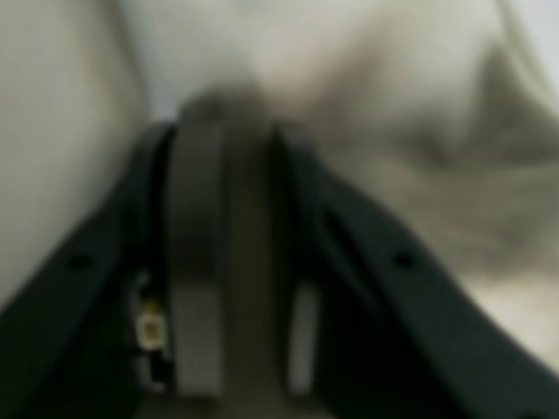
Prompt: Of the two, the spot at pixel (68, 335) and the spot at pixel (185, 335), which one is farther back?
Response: The spot at pixel (185, 335).

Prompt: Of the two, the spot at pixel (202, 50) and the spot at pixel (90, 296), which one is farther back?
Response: The spot at pixel (202, 50).

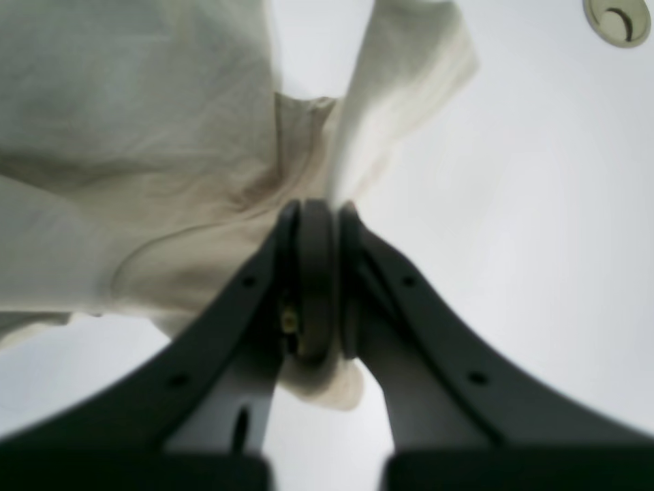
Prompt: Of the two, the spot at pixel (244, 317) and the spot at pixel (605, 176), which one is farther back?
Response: The spot at pixel (605, 176).

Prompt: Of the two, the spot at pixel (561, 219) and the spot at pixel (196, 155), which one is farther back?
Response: The spot at pixel (561, 219).

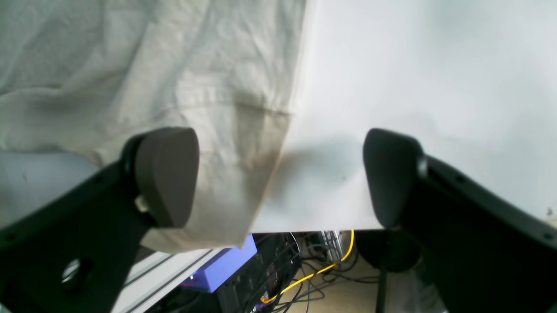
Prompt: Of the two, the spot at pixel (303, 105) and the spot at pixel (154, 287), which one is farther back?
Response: The spot at pixel (154, 287).

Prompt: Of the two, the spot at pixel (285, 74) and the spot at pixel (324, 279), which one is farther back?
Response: The spot at pixel (324, 279).

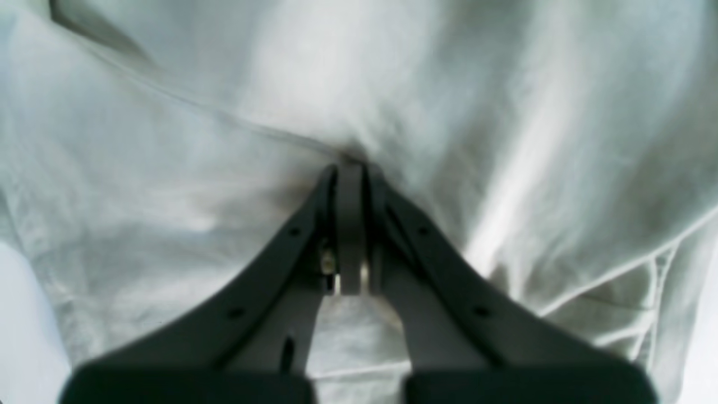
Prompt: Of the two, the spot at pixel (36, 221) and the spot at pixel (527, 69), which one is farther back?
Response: The spot at pixel (36, 221).

